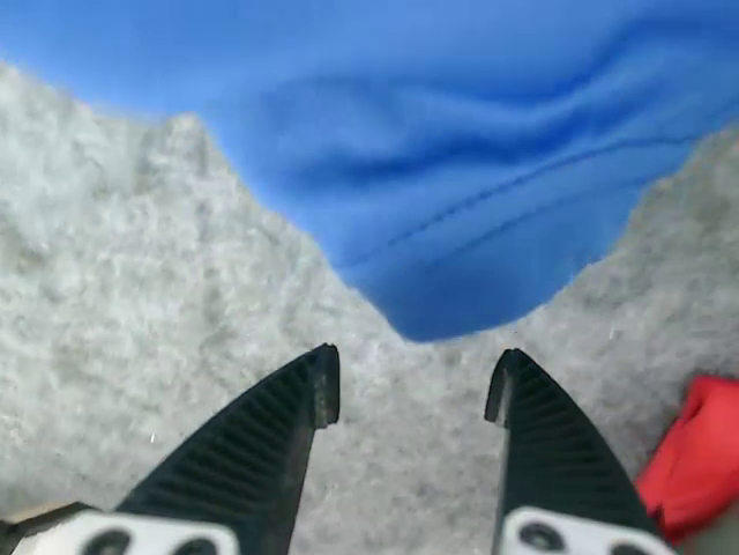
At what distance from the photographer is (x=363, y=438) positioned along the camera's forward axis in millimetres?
186

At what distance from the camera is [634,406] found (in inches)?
6.42

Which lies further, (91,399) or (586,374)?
(91,399)

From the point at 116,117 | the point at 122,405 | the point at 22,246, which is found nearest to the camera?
the point at 116,117

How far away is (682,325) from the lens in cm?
14.5

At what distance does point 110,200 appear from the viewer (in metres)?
0.144

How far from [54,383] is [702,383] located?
213 mm

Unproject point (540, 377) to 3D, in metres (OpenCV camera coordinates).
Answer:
(0.036, 0.022, 0.116)

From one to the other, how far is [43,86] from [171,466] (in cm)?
10.0

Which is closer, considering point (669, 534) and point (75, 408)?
point (669, 534)

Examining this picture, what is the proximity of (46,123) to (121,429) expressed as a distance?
0.118 metres

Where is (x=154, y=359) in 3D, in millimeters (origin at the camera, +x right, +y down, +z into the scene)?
(-76, 27, 176)

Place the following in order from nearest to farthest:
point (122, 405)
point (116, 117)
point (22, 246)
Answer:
point (116, 117), point (22, 246), point (122, 405)

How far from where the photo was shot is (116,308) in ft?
0.542

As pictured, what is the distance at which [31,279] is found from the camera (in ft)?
0.532

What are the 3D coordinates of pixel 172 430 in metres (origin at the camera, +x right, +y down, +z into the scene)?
(-0.078, 0.057, 0.196)

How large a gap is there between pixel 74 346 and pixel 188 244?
0.065 metres

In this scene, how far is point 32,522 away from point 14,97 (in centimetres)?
21.1

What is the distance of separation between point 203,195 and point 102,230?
3.5 cm

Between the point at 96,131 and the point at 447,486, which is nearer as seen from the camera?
the point at 96,131

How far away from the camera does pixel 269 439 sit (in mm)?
96

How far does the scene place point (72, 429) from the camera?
202 millimetres

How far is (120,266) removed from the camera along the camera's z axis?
156 millimetres
